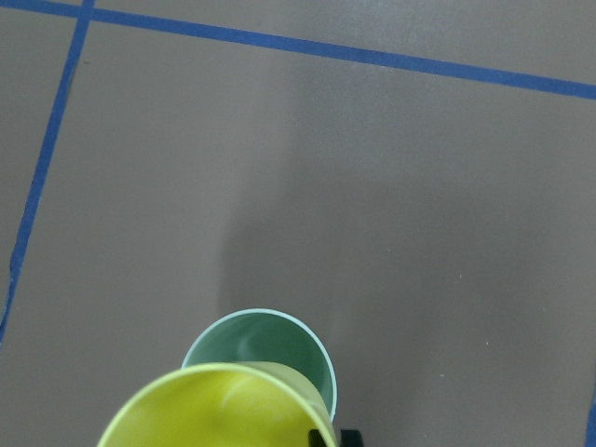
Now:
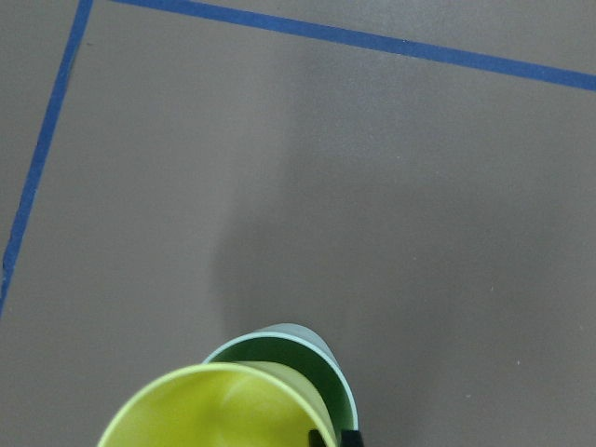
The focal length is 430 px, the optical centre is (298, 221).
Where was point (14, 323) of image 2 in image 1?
[21, 321]
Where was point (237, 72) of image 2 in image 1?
[223, 84]
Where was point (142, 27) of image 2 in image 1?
[134, 46]
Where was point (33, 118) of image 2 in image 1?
[36, 132]
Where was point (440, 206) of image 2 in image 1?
[412, 201]
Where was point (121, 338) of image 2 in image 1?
[121, 332]
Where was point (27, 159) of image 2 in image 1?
[31, 169]
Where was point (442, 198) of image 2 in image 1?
[413, 194]
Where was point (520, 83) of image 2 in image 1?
[481, 87]
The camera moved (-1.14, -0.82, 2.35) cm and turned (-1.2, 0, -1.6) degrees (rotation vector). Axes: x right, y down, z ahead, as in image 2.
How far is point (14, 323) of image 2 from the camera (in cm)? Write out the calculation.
Match in image 1: (21, 321)
Lens distortion: small
Without the rotation = (21, 321) rotated by (1.2, 0, 1.6) degrees = (20, 304)
Shift in y = 304 - 323 = -19 px
Pixels from centre = 304 - 221 = 83 px
Depth = (focal length · move down - pixels from centre · move ahead) / shift = (430 · (-0.82) - 83 · 2.35) / (-19) = (-352.6 - 195.05) / (-19) = -547.65 / (-19) = 28.8 cm
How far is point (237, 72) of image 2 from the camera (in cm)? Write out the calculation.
Match in image 1: (223, 84)
Lens distortion: small
Without the rotation = (223, 84) rotated by (1.2, 0, 1.6) degrees = (226, 72)
Shift in x = 226 - 237 = -11 px
Pixels from centre = 226 - 298 = -72 px
Depth = (focal length · move right - pixels from centre · move ahead) / shift = (430 · (-1.14) - (-72) · 2.35) / (-11) = (-490.2 - (-169.2)) / (-11) = -321 / (-11) = 29.2 cm
